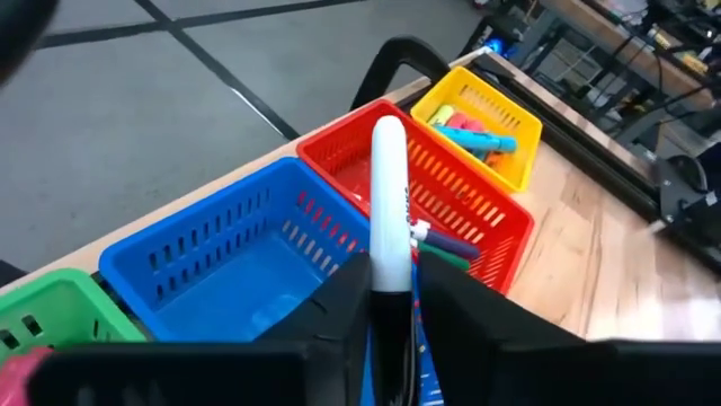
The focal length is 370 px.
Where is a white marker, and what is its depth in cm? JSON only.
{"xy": [389, 156], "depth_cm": 11.8}
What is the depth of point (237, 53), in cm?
176.3
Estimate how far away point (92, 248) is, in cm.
19.0
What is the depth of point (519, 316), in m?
0.067
